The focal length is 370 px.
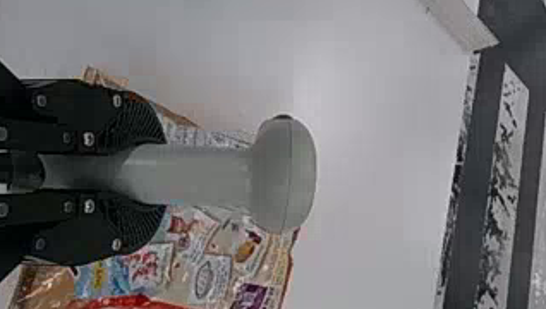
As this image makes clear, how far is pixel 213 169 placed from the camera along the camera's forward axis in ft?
0.660

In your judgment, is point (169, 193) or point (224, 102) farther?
point (224, 102)

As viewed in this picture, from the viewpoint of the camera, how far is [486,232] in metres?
2.169

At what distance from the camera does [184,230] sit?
0.282m

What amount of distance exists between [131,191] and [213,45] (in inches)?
7.98

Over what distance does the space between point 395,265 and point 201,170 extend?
38.0cm

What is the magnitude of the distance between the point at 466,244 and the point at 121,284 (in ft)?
7.085

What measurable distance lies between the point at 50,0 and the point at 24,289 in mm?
203

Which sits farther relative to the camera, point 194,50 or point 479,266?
point 479,266

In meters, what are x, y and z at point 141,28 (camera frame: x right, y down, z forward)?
(-0.110, -0.106, 0.319)

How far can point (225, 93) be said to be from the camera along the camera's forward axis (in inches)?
14.27

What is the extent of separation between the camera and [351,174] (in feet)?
1.494

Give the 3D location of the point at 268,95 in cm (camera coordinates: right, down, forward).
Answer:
(-0.4, -6.1, 39.3)

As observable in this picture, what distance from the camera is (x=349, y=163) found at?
1.494 ft

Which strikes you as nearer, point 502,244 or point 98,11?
point 98,11

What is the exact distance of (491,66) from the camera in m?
2.350

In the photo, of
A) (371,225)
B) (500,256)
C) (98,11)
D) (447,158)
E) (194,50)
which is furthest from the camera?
(500,256)

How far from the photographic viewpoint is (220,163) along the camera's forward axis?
20.3 cm

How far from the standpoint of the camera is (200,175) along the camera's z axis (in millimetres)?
200

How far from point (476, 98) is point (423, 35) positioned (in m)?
1.908

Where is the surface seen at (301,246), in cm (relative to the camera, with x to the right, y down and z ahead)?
(3.1, 10.0, 40.2)

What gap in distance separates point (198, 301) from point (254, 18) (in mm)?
278

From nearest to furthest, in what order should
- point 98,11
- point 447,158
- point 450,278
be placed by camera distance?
point 98,11
point 447,158
point 450,278
